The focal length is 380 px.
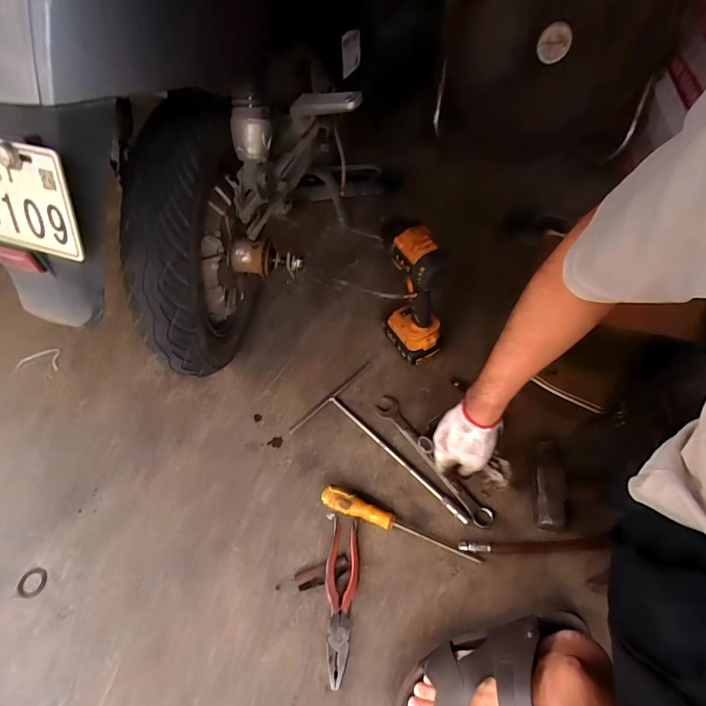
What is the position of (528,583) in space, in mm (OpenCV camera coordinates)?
(250, 328, 519)

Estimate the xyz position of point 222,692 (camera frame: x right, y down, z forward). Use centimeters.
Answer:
(-16.4, 43.2, 46.4)

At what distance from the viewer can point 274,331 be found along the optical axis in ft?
2.579

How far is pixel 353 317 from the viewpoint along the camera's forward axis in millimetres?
802

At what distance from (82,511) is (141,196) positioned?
1.654 feet

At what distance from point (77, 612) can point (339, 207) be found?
0.915 m

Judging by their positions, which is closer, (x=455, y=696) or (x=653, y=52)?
(x=455, y=696)

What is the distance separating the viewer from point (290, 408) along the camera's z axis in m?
0.696

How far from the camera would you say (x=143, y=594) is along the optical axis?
530mm

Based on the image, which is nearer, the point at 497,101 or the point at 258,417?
the point at 258,417

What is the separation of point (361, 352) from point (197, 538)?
0.424 meters

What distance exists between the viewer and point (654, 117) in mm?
1044

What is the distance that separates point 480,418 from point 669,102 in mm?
1138

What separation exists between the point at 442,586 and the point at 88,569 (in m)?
0.523

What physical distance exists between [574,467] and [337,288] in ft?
1.873

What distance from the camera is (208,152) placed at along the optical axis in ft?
1.577

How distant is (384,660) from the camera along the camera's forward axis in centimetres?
48.0

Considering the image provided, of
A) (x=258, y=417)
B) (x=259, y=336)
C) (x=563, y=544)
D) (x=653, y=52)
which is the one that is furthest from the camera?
(x=653, y=52)

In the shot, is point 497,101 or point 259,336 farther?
point 497,101

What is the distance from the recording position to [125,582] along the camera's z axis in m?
0.545

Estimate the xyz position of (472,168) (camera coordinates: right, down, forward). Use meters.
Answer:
(0.388, -0.591, 1.261)

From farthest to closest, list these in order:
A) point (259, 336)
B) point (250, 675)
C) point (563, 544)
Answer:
point (259, 336), point (563, 544), point (250, 675)

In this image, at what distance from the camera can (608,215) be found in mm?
285
